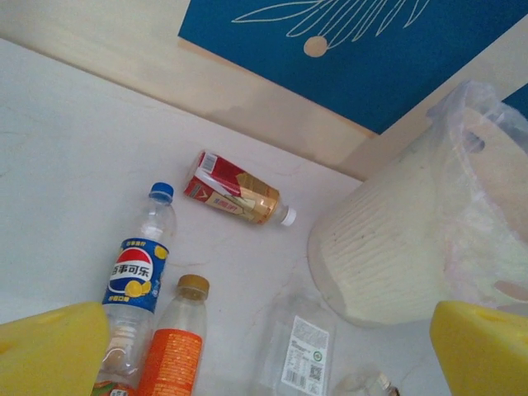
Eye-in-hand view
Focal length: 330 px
A vertical line sweeps across the photo from left to right. Which does it reach last, the red-labelled bottle at (235, 191) or the blue-labelled bottle at (139, 276)? Answer in JSON.
=> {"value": "the red-labelled bottle"}
Which of right or left would make the claim 'the blue-labelled bottle at (139, 276) isn't on the gripper's ___' the truth, judging by the camera view? Answer in JSON.
=> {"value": "right"}
Would the orange-labelled bottle at (175, 351) survive a crop that discards the left half of the image? Answer in JSON.
=> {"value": "no"}
Which side, right or left, should the arm veer to deliberately nudge the orange-labelled bottle at (175, 351)? Answer in JSON.
=> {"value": "left"}
If someone said the camera shows the red-labelled bottle at (235, 191) on the gripper's left, would you disagree or agree? Answer in JSON.
=> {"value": "agree"}
